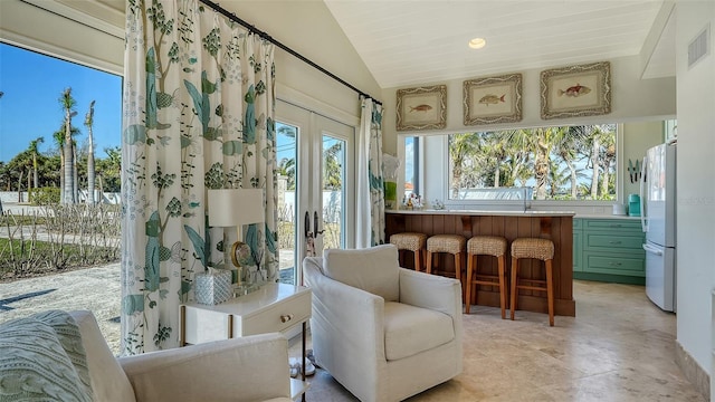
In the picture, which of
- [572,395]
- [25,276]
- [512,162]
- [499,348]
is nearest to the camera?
[25,276]

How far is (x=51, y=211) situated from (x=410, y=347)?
1.85 meters

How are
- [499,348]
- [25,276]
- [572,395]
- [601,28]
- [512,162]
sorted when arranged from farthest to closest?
[512,162], [601,28], [499,348], [572,395], [25,276]

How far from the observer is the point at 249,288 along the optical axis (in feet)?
6.78

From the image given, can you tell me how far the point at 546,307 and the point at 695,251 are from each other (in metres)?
1.71

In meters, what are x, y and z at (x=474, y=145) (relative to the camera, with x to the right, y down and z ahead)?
(2.02, -0.96, 6.38)

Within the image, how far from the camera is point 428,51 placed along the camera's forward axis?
4012 millimetres

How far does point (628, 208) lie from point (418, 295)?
443 cm

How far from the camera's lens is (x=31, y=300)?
150 centimetres

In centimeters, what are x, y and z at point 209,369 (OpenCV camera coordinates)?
(-50, 57, 124)

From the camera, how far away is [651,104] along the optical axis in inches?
143

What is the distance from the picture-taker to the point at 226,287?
72.9 inches

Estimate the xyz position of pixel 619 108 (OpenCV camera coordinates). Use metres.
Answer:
(2.66, -0.94, 3.75)

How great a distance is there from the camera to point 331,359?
228 cm

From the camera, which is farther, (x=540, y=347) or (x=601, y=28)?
(x=601, y=28)

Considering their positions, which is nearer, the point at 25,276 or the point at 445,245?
the point at 25,276

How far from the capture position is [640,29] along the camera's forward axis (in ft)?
11.0

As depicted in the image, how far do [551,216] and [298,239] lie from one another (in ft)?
8.25

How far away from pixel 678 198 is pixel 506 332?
1.65 metres

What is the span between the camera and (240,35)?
2.34 m

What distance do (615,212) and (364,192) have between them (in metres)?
3.91

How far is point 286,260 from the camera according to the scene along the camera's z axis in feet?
10.2

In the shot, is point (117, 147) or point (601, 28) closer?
point (117, 147)
